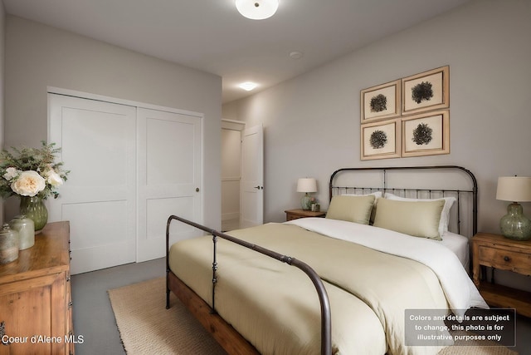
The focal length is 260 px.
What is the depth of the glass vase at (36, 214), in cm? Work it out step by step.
Endpoints: (36, 196), (36, 233)
Real size ≈ 26.3 cm
Apparent size = 233 - 196 = 37 px
Depth = focal length × real size / apparent size = 260 × 26.3 / 37 = 184.8 cm
